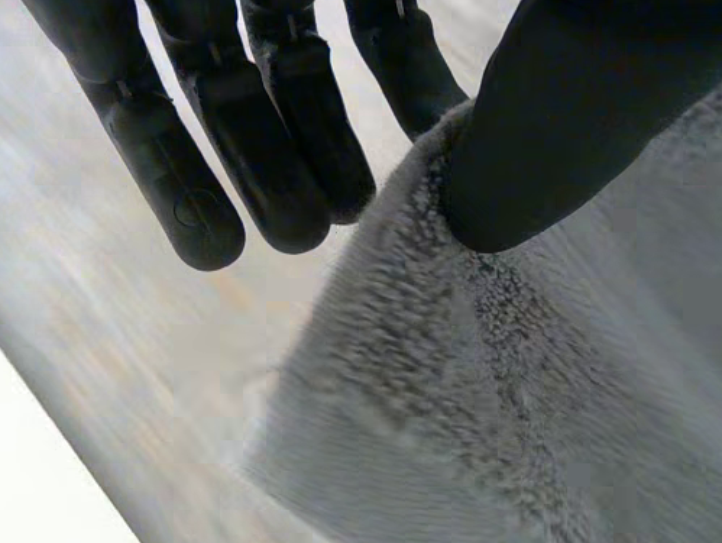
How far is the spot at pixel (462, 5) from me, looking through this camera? 61.0 centimetres
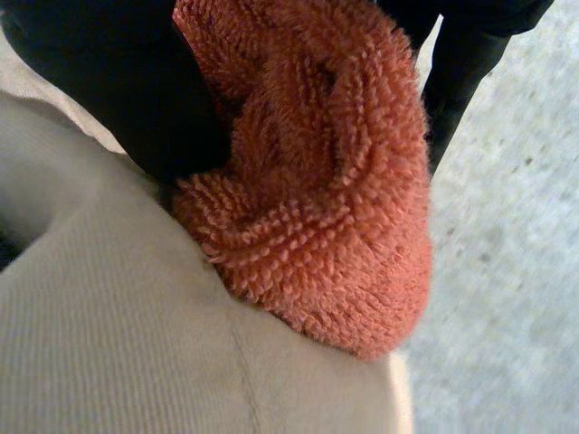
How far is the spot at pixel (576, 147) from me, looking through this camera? 46.2 centimetres
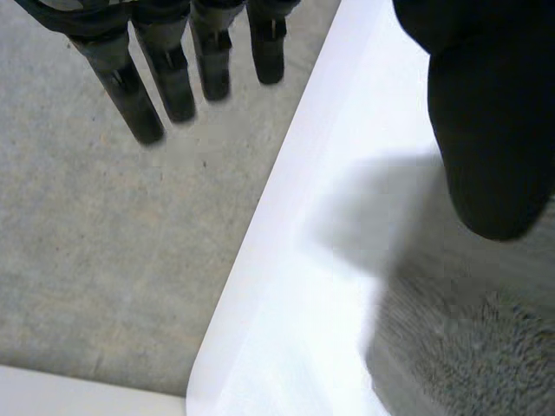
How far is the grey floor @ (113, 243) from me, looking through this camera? 49.0 centimetres
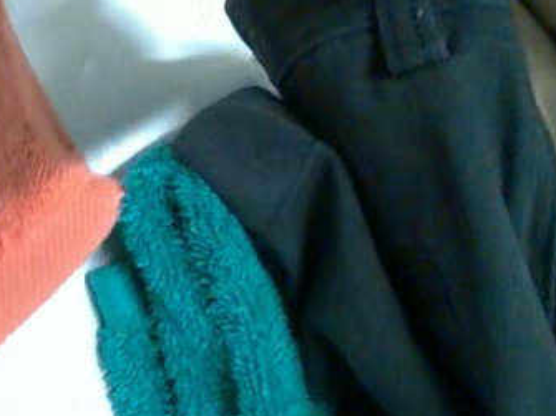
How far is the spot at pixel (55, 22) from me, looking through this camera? 20.4 centimetres
